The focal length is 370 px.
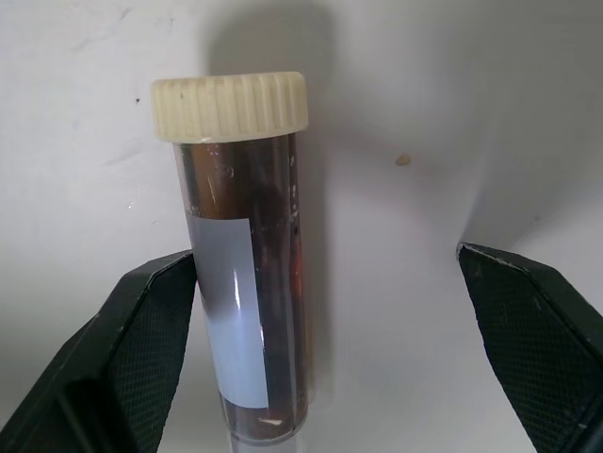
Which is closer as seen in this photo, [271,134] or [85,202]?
[271,134]

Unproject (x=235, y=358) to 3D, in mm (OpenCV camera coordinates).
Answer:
(-15, 32, 91)

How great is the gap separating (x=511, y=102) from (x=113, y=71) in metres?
0.10

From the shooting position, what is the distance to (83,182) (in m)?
0.11

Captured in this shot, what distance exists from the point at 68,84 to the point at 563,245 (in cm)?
13.7

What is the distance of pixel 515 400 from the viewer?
7.6 cm

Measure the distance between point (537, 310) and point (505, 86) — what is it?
0.165 feet

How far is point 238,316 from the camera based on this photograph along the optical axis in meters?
0.09

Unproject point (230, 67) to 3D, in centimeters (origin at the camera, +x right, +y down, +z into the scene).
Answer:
(-1.5, -3.7, 8.7)

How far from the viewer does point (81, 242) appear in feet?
0.38

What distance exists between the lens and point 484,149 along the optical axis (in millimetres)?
91

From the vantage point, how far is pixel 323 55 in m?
0.09

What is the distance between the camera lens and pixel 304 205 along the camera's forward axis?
0.10 m

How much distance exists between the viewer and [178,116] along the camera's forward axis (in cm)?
7.0

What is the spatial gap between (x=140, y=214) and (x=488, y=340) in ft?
0.32

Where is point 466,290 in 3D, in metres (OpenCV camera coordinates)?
(0.048, 0.018, 0.105)

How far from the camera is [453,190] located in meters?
0.10

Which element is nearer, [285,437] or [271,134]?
[271,134]

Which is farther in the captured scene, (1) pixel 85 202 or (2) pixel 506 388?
(1) pixel 85 202
